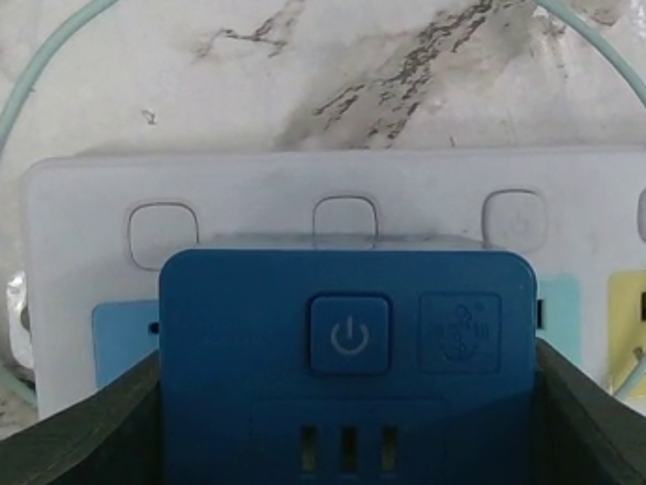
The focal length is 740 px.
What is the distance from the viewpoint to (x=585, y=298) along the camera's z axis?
18.3 cm

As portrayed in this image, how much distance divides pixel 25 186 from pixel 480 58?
0.121 metres

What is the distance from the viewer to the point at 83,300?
0.172 m

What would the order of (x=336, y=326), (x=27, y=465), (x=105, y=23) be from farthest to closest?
(x=105, y=23) → (x=336, y=326) → (x=27, y=465)

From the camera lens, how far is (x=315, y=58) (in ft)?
0.655

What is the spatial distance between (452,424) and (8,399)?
0.456ft

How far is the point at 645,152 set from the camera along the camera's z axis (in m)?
0.180

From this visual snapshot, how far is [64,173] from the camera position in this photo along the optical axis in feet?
0.552

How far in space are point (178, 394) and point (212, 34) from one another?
4.45 inches

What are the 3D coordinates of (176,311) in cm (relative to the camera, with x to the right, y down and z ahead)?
(-2.2, 1.1, 11.4)

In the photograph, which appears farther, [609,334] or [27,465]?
[609,334]

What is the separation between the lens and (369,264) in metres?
0.111

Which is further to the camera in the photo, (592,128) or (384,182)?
(592,128)

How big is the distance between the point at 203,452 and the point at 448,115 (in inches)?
4.94

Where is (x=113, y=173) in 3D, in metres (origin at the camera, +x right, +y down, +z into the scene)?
(-0.047, -0.016, 0.171)

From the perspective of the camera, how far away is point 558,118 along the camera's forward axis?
8.19 inches

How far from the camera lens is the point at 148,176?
173 mm

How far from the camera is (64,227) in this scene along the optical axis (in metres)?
0.169

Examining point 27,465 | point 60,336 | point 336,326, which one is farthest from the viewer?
point 60,336

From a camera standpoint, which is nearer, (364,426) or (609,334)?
(364,426)

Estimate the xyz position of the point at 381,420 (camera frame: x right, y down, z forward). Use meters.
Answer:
(0.009, 0.028, 0.113)

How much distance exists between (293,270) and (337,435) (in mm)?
26

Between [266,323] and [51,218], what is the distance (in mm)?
78
